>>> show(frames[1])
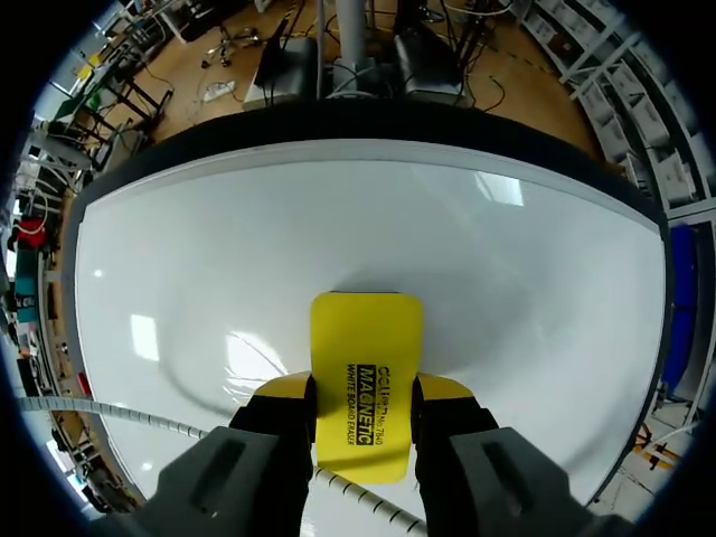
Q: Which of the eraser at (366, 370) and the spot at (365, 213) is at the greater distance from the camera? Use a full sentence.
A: Of the eraser at (366, 370) and the spot at (365, 213), the camera is farther from the spot at (365, 213).
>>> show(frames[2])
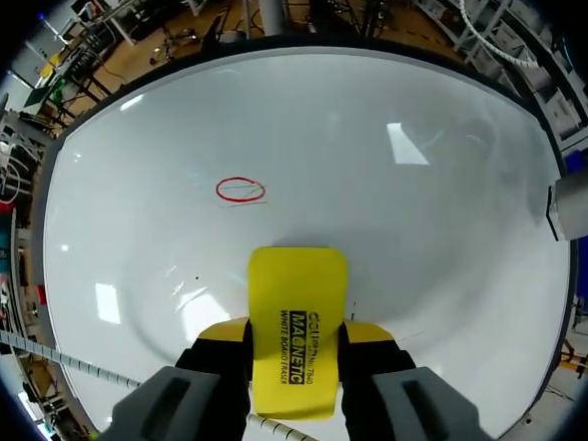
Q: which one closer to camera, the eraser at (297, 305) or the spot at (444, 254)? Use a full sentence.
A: Of the eraser at (297, 305) and the spot at (444, 254), the lower depth value goes to the eraser at (297, 305).
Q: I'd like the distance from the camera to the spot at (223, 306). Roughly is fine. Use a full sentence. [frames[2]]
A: The z-distance from the camera to the spot at (223, 306) is 125 mm.
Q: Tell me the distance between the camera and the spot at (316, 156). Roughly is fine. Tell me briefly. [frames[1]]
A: The spot at (316, 156) sits 132 mm from the camera.
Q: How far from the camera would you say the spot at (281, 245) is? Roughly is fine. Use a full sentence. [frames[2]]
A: From where the picture was taken, the spot at (281, 245) is about 129 mm away.
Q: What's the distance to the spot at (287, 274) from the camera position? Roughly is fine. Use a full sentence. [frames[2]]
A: The spot at (287, 274) lies at roughly 95 mm from the camera.
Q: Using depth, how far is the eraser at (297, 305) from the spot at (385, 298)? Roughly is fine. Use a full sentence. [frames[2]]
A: The spot at (385, 298) lies at a distance from the eraser at (297, 305) of about 66 mm.
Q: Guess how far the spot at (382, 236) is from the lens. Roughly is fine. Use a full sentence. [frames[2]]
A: The camera is separated from the spot at (382, 236) by 126 mm.
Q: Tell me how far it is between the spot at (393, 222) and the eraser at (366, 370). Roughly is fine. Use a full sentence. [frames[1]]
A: The actual distance between the spot at (393, 222) and the eraser at (366, 370) is close to 80 mm.
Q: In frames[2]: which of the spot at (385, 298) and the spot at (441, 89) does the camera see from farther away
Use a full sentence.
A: Ranking the spot at (385, 298) and the spot at (441, 89) by depth, the farther comes out as the spot at (441, 89).
